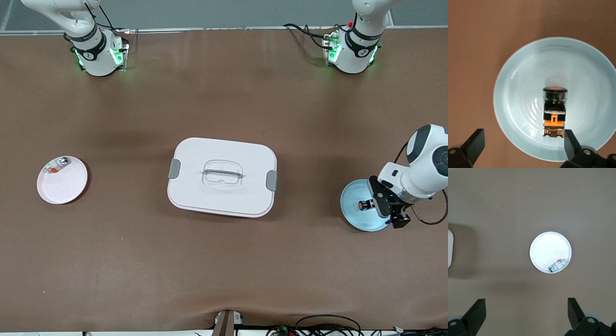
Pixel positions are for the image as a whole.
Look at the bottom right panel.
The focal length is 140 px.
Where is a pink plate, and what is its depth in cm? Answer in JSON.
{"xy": [544, 250], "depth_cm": 63.8}
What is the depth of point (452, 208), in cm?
65.1
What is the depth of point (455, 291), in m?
0.669
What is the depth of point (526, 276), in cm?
65.0
